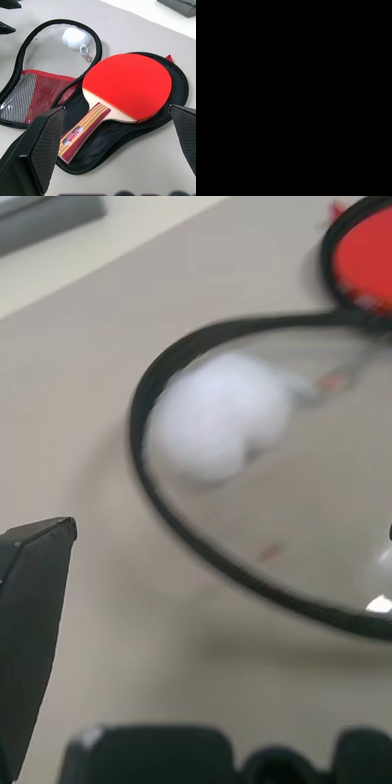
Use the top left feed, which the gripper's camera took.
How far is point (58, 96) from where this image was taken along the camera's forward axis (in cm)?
27.2

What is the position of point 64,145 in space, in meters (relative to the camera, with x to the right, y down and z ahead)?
(-0.043, 0.062, 0.206)

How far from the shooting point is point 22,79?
315 mm

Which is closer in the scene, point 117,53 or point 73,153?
point 73,153

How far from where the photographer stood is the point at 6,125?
25.6cm

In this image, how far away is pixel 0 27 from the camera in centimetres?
31.3

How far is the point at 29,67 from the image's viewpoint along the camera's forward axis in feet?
1.136

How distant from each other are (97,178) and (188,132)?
0.150 metres

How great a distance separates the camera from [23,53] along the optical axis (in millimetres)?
344

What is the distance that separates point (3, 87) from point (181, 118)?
1.068 ft

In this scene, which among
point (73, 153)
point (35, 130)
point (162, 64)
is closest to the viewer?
point (35, 130)

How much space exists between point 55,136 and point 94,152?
13.8 cm

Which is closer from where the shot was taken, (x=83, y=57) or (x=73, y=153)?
(x=73, y=153)

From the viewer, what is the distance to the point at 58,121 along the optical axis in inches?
3.64

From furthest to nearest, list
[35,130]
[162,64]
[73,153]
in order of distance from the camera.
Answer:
[162,64], [73,153], [35,130]

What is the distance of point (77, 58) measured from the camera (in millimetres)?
355

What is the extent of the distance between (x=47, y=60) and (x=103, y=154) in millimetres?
246

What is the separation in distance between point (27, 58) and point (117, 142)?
11.04 inches

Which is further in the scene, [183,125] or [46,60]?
[46,60]

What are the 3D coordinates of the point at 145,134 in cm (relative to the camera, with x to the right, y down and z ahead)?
(7.0, 5.3, 23.3)

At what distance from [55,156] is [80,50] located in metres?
0.313

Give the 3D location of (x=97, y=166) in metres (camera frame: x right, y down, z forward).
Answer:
(0.000, 0.090, 0.208)

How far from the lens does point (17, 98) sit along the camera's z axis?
0.950ft
